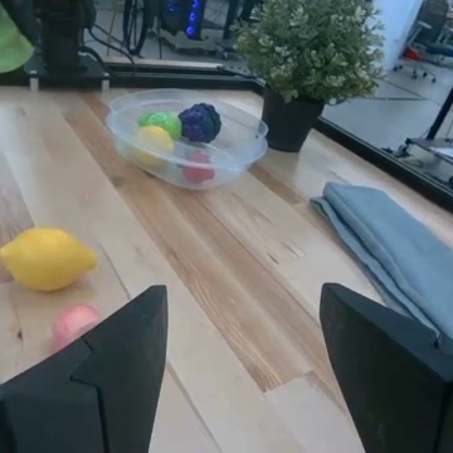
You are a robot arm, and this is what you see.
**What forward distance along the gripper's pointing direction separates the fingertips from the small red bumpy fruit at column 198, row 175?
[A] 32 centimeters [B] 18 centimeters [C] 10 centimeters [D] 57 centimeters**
[A]

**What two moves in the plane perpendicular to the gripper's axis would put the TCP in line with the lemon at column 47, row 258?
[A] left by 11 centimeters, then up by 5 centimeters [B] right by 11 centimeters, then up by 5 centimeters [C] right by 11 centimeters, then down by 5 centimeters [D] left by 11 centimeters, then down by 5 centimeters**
[D]

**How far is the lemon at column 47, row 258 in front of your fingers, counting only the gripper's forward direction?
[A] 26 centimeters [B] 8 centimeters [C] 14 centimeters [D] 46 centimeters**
[C]

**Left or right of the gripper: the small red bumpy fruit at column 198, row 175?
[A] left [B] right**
[A]

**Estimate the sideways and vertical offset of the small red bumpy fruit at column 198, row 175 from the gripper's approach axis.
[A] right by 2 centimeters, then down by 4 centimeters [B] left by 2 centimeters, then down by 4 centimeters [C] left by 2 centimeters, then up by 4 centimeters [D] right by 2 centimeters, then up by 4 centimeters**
[B]

